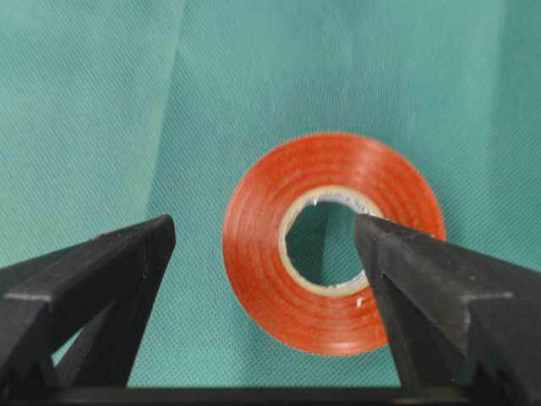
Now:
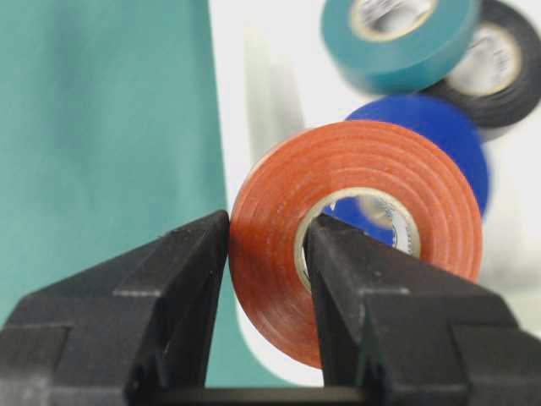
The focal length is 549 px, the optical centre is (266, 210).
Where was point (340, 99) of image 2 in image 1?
out of view
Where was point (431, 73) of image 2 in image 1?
out of view
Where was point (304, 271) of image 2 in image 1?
moved
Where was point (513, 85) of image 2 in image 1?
out of view
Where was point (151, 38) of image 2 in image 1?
out of view
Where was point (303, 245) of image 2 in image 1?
moved
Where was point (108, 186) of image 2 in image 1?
[376, 43]
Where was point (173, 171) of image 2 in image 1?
[459, 44]
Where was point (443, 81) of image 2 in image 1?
out of view
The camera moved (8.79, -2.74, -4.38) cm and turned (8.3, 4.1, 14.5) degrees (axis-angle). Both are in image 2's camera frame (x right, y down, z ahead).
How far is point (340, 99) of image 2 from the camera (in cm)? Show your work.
In image 1: out of view, so can't triangulate
Estimated depth ≈ 27.1 cm
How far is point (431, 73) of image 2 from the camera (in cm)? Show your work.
In image 1: out of view, so can't triangulate
Estimated depth ≈ 23.7 cm
